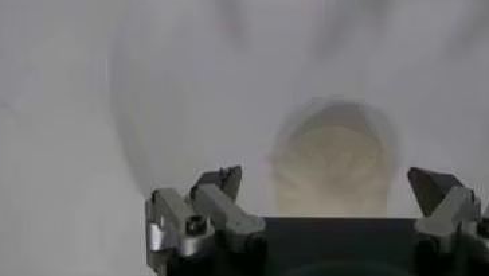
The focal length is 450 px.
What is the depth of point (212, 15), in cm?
30.2
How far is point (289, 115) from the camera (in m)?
0.317
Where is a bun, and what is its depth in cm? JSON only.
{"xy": [331, 159], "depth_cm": 31.4}
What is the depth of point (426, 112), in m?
0.322
